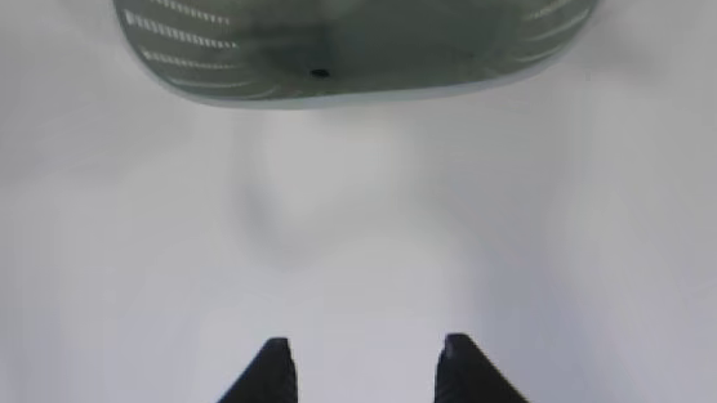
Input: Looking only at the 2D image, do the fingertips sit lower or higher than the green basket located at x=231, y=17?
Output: lower
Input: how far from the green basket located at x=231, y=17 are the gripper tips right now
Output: 19.7 cm
